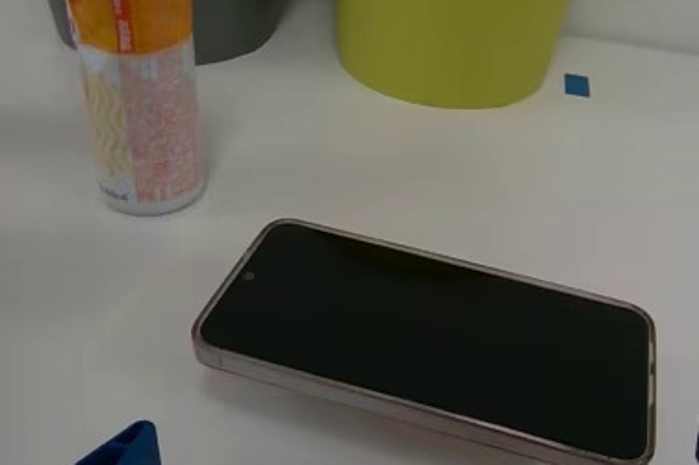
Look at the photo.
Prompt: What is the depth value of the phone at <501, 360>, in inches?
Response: 10.3 in

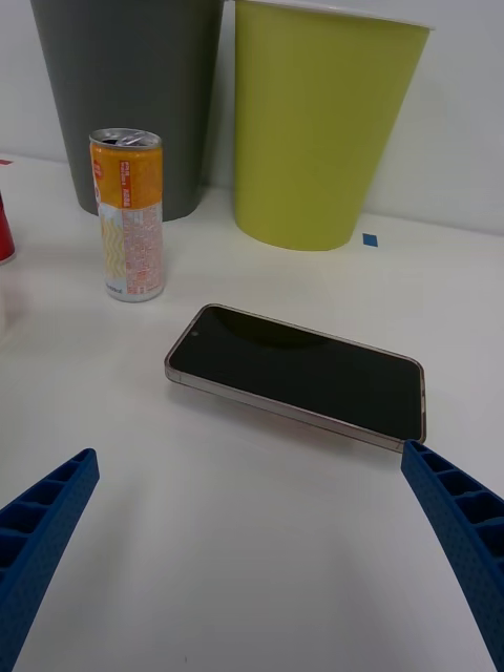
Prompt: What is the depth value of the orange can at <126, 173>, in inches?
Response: 11.7 in

